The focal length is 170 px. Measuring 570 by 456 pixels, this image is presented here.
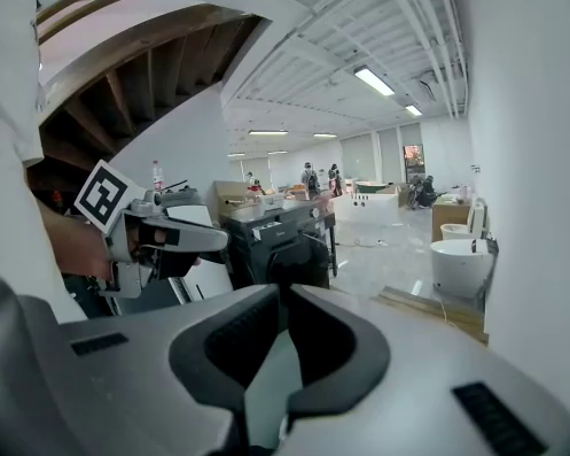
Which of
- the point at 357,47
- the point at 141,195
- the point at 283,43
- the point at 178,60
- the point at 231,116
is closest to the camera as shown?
the point at 141,195

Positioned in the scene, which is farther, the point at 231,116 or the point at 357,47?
the point at 231,116

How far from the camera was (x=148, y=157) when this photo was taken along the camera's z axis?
4.970ft

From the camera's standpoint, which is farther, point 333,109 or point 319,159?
point 319,159

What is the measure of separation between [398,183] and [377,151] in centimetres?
110.1

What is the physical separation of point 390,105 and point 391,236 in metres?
3.136

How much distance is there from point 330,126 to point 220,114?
3.717m

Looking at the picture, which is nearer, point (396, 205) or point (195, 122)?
point (195, 122)

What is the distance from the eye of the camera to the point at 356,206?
12.155 feet

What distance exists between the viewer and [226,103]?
88.19 inches

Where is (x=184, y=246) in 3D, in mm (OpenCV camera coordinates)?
(-115, 23, 183)

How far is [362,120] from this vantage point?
4.089 metres

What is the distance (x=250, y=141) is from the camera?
4.428 meters

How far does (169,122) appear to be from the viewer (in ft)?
5.067

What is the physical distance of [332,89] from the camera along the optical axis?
99.31 inches

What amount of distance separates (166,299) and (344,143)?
5.632 m

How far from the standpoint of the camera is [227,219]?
3.729ft

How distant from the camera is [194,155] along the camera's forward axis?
6.056 feet

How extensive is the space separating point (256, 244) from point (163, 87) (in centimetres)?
163.4

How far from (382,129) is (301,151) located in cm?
255.1

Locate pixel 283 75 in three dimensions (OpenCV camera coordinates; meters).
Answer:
(-0.016, -2.240, 1.984)

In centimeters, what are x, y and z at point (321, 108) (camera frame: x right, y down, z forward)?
(88.4, -279.8, 347.0)

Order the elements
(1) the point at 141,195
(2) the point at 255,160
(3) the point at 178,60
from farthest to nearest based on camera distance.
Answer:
1. (2) the point at 255,160
2. (3) the point at 178,60
3. (1) the point at 141,195
